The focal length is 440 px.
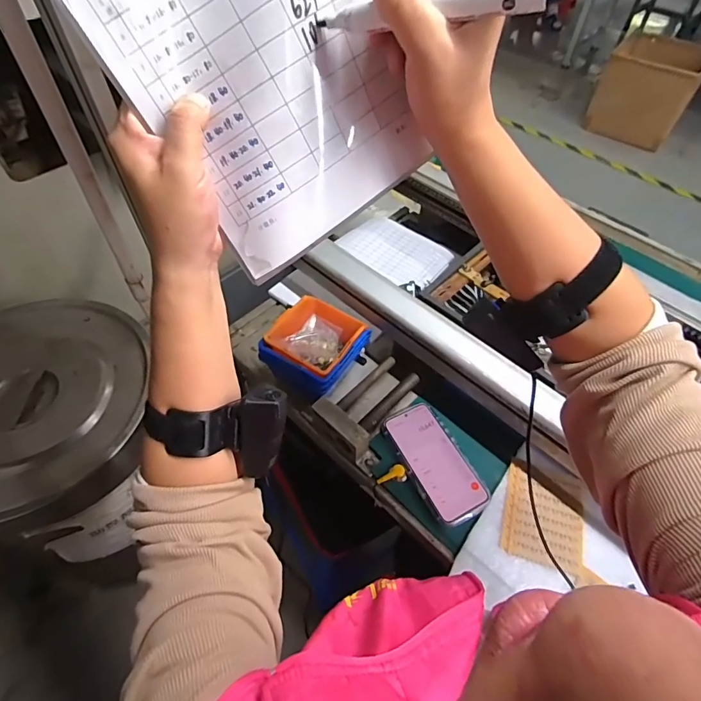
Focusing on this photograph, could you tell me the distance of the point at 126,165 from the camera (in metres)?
0.249

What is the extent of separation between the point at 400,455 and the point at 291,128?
45.1 centimetres

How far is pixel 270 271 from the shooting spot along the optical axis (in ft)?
0.992

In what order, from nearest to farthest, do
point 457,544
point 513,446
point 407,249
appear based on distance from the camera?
point 457,544 < point 513,446 < point 407,249

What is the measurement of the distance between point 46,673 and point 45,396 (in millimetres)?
798

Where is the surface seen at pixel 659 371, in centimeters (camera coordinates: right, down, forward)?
(20.1, 1.4, 28.5)

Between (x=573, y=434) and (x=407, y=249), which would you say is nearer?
(x=573, y=434)

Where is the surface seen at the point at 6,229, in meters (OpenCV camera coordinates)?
(-0.683, -0.241, 0.871)

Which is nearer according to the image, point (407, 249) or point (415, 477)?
point (415, 477)

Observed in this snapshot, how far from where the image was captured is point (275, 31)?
24.8cm

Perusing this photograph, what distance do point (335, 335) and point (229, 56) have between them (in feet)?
1.520

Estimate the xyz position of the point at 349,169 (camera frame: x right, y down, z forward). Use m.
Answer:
(-0.001, -0.123, 0.299)

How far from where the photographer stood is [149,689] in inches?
9.46

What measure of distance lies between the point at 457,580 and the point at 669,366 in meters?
0.216

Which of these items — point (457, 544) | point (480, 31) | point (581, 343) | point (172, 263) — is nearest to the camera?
point (480, 31)

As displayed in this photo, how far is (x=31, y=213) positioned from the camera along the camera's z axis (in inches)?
35.07

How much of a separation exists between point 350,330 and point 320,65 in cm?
44.3

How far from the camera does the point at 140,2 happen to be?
22.6 cm

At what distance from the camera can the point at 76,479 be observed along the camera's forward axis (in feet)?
2.496

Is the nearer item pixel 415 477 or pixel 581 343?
pixel 581 343

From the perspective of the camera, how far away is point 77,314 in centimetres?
86.6

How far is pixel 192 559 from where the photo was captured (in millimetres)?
301

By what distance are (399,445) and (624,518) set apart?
1.155 feet
